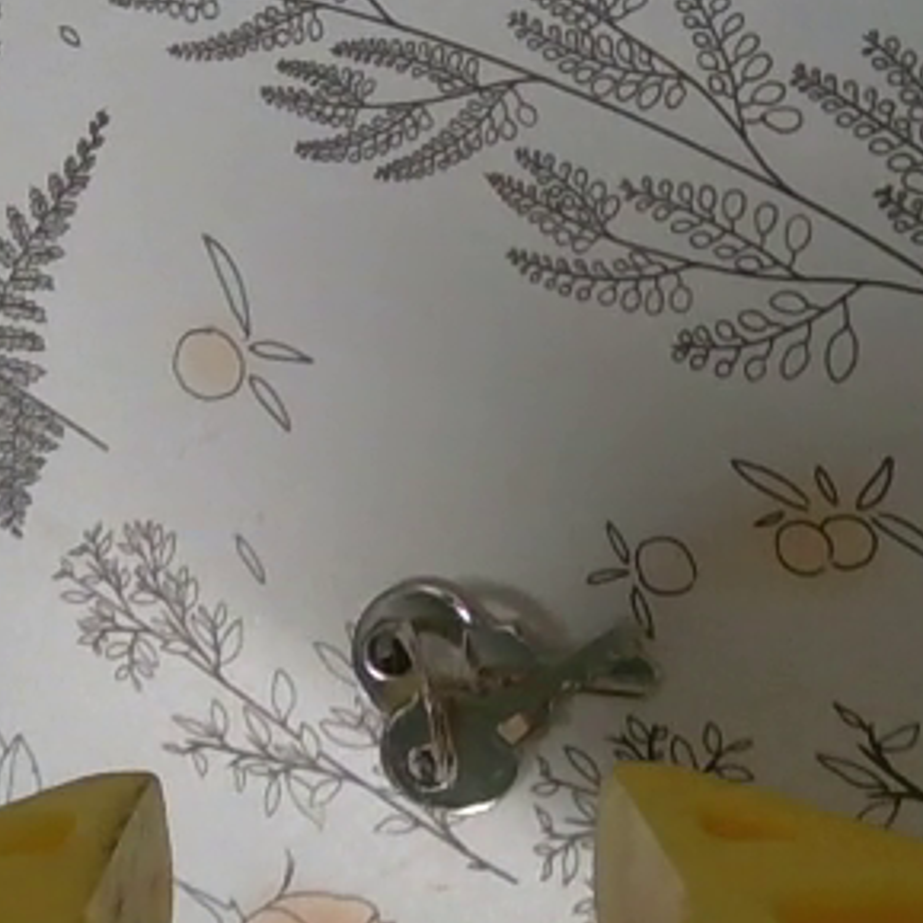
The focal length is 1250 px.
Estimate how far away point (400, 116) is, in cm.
12.8
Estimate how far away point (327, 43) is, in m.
0.130
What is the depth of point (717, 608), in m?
0.118
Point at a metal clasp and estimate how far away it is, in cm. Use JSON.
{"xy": [467, 688], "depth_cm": 12.5}
